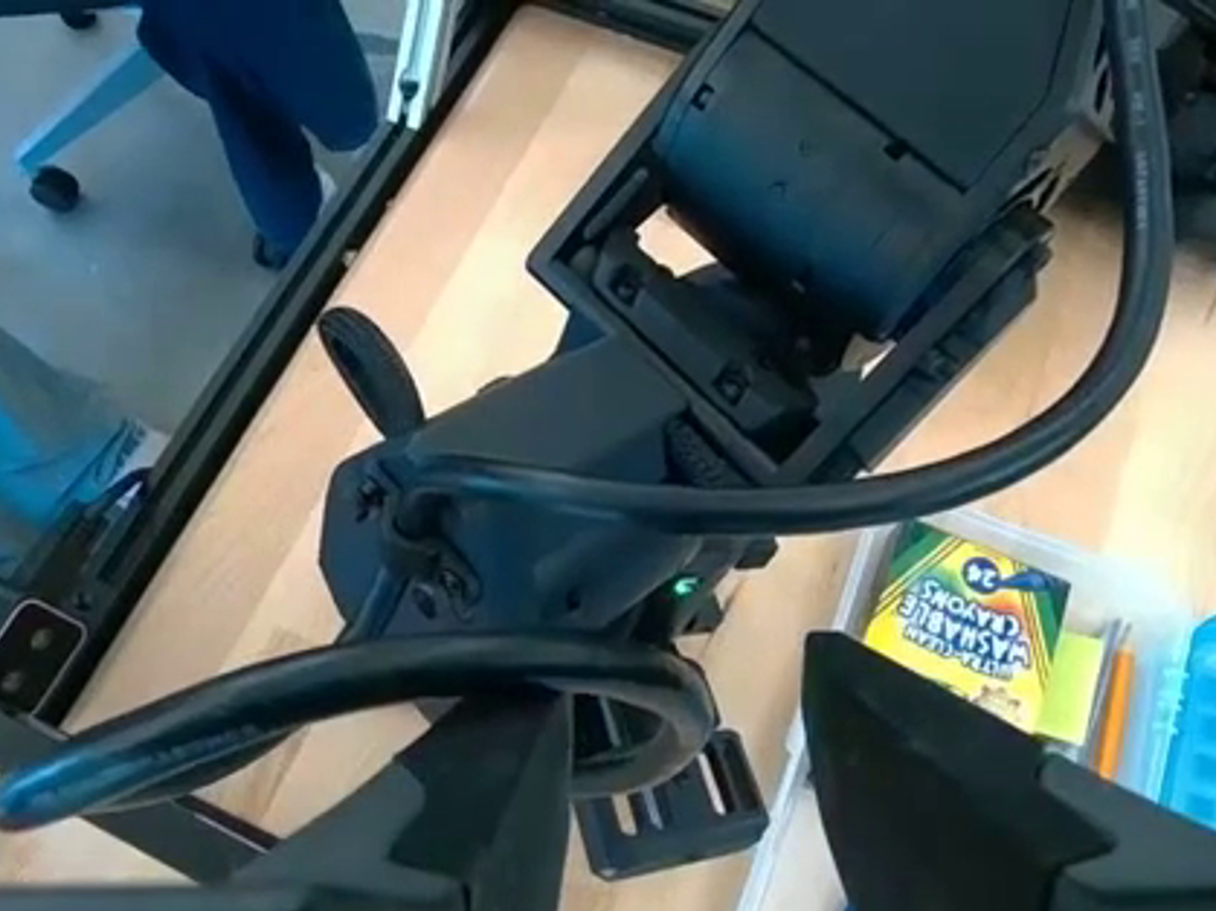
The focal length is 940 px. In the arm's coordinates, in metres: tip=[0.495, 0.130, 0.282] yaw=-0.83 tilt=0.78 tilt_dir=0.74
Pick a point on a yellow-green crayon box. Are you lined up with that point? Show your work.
Yellow-green crayon box: pixel (970, 607)
Where the gripper would land if it went straight down: (634, 864)
Offset right in the image ≈ 0.132 m
Offset up in the image ≈ 0.093 m
Image right, in the arm's axes = (cos(yaw), sin(yaw)) = (cos(-0.83), sin(-0.83)) = (0.675, -0.738)
Image up, in the arm's axes = (-sin(yaw), cos(yaw)) = (0.738, 0.675)
Move = offset right × image right + offset up × image up = 0.132 × (0.675, -0.738) + 0.093 × (0.738, 0.675) = (0.158, -0.035) m
Target = tip + move = (0.495, 0.130) + (0.158, -0.035) = (0.653, 0.095) m
Length of the move = √(0.158² + (-0.035)²) = 0.162 m
Lined up (within 0.02 m)? 0.162 ≥ 0.02, so no
